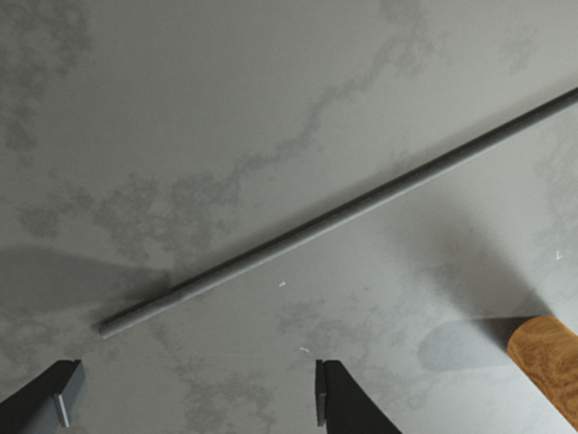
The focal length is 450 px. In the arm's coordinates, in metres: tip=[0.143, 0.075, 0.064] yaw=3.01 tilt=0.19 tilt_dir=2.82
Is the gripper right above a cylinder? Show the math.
Cylinder: pixel (549, 362)
Going straight down, the gripper lands at: (198, 292)
Gap right in the image ≈ 0.166 m
Gap up in the image ≈ -0.046 m
Image right, in the arm's axes = (cos(yaw), sin(yaw)) = (cos(3.01), sin(3.01)) = (-0.991, 0.131)
Image up, in the arm's axes = (-sin(yaw), cos(yaw)) = (-0.131, -0.991)
Move = gap right × image right + gap up × image up = 0.166 × (-0.991, 0.131) + (-0.046) × (-0.131, -0.991) = (-0.158, 0.067) m
Target = tip + move = (0.143, 0.075) + (-0.158, 0.067) = (-0.015, 0.142) m
Length of the move = √((-0.158)² + 0.067²) = 0.172 m
Lined up (within 0.02 m)? 0.172 ≥ 0.02, so no
